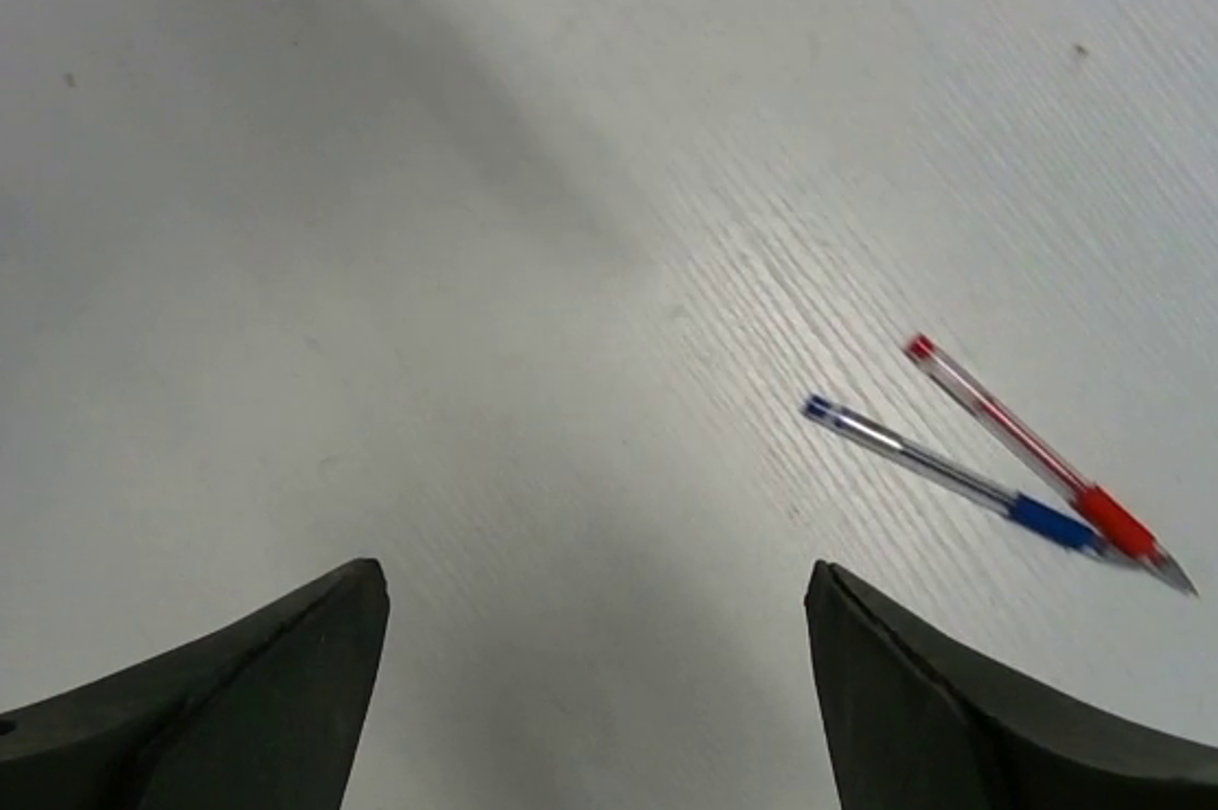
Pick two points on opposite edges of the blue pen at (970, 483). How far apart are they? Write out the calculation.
Real size ≈ 13.2 cm
Edge pixels: (806, 401), (1123, 560)
Size in the image = √((1123 - 806)² + (560 - 401)²) = 355 px
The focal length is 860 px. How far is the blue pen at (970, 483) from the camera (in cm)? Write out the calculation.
Depth = focal length × real size / size in the image = 860 × 13.2 / 355 = 32.0 cm
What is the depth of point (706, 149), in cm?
33.2
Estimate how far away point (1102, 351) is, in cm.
31.7
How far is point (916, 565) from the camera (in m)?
0.326
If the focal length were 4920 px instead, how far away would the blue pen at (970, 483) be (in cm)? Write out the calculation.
Depth = focal length × real size / size in the image = 4920 × 13.2 / 355 = 182.9 cm
